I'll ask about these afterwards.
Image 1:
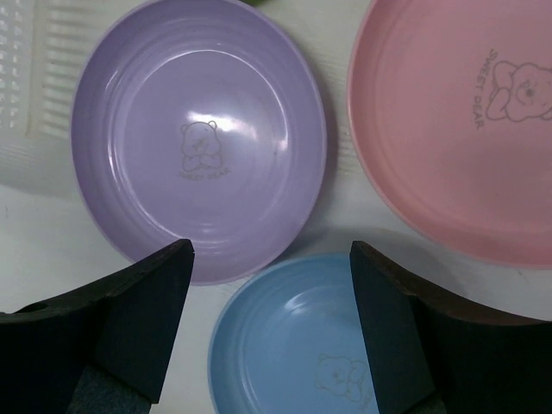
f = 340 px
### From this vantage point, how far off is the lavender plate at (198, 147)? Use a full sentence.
The distance between the camera and the lavender plate at (198, 147) comes out to 0.255 m.

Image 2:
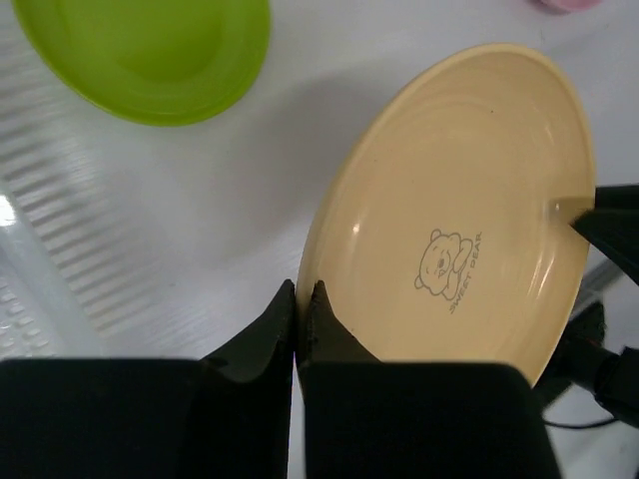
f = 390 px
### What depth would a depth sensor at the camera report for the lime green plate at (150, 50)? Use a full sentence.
The depth of the lime green plate at (150, 50) is 0.255 m.

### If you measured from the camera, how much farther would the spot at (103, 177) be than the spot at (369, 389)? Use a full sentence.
The additional distance from the camera to the spot at (103, 177), beyond the spot at (369, 389), is 0.228 m.

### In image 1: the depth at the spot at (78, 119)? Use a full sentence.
Along the camera's viewing axis, the spot at (78, 119) is 0.259 m out.

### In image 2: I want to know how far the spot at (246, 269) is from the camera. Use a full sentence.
The estimated depth of the spot at (246, 269) from the camera is 0.321 m.

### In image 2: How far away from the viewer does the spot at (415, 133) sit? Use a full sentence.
Looking through the camera, the spot at (415, 133) is about 0.160 m away.

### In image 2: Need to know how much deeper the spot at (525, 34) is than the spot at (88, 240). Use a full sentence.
With the spot at (88, 240) set to zero depth, the spot at (525, 34) sits at 0.146 m.

